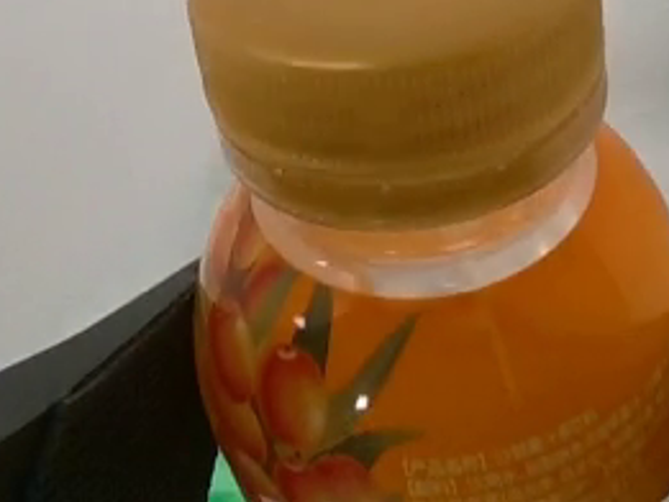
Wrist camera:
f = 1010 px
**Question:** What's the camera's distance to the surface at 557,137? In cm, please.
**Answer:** It's about 9.2cm away.

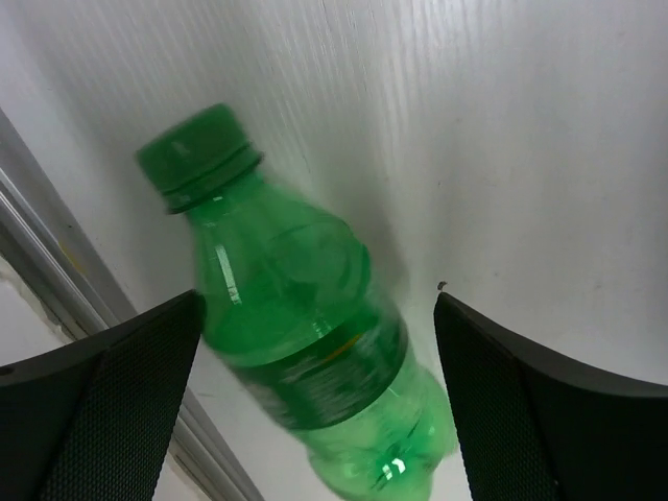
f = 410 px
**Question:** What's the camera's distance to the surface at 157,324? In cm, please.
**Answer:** It's about 11.4cm away.

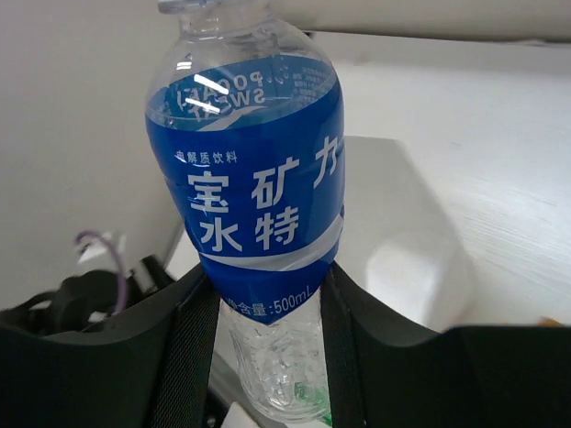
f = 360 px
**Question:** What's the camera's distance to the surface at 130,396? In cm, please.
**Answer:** It's about 6.3cm away.

